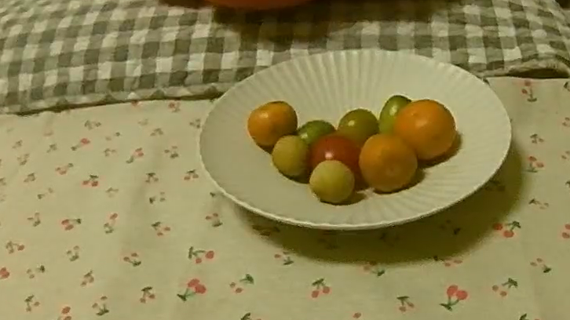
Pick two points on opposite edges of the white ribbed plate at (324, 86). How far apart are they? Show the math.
Real size ≈ 20.7 cm
Opposite edges: (200, 150), (510, 129)
Apparent size = √((510 - 200)² + (150 - 129)²) = 311 px
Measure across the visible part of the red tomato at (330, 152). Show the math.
Real size ≈ 3.3 cm
Opposite edges: (310, 149), (359, 158)
Apparent size = √((359 - 310)² + (158 - 149)²) = 50 px
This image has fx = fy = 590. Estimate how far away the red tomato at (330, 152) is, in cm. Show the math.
Depth = focal length × real size / apparent size = 590 × 3.3 / 50 = 38.9 cm
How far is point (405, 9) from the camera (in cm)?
51.7
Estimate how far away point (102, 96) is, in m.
0.50
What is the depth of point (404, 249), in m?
0.35
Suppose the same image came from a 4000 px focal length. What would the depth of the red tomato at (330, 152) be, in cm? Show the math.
Depth = focal length × real size / apparent size = 4000 × 3.3 / 50 = 264.0 cm
